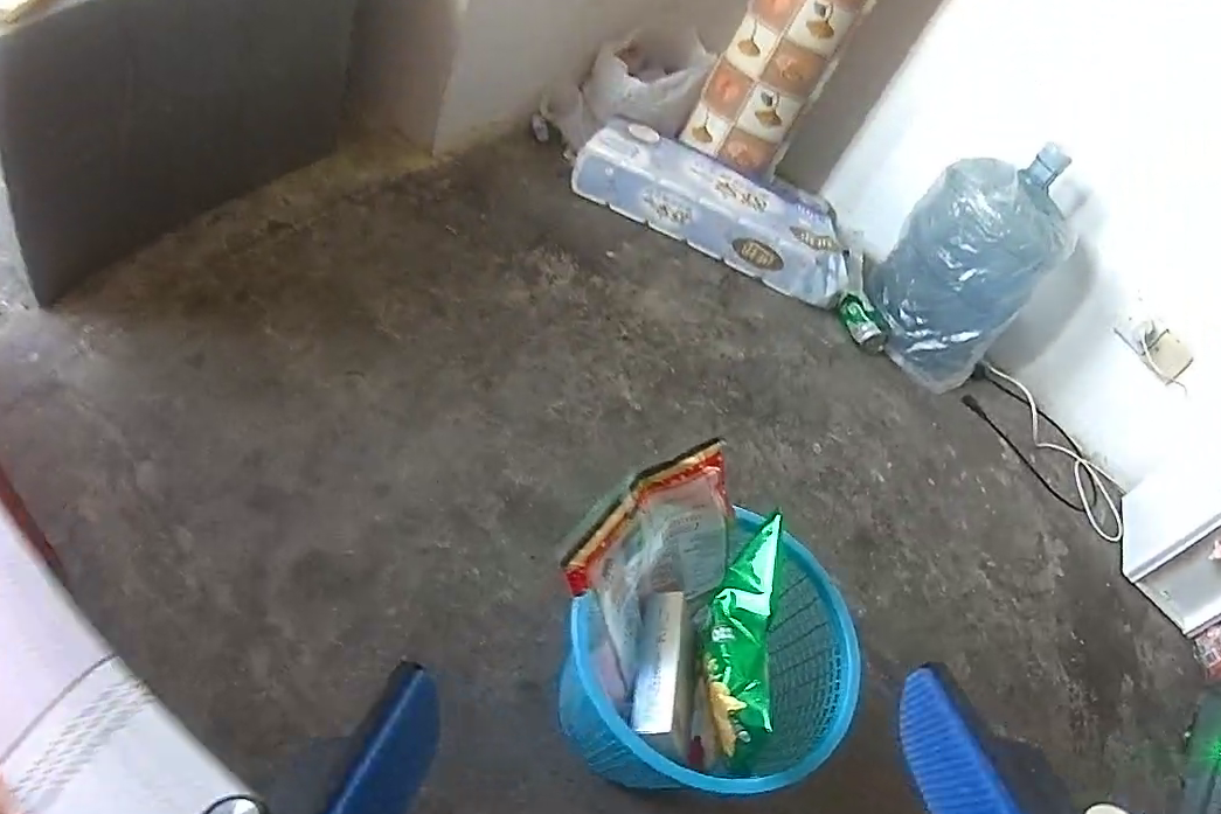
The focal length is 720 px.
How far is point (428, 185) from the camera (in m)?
1.057
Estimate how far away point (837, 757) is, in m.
0.795
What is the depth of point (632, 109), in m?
1.191
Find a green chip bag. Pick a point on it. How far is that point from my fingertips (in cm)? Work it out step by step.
Where the fingertips would meet: pixel (659, 681), depth: about 13.1 cm
Green chip bag: pixel (735, 675), depth: about 53.4 cm
Forward = object depth - fingertip depth = 53.4 - 13.1 = 40.3 cm
Right of the fingertips: about 5.7 cm
Down from the fingertips: about 10.3 cm
Distance = sqrt(forward^2 + right^2 + down^2) = sqrt(40.3^2 + 5.7^2 + 10.3^2) = 42.0 cm
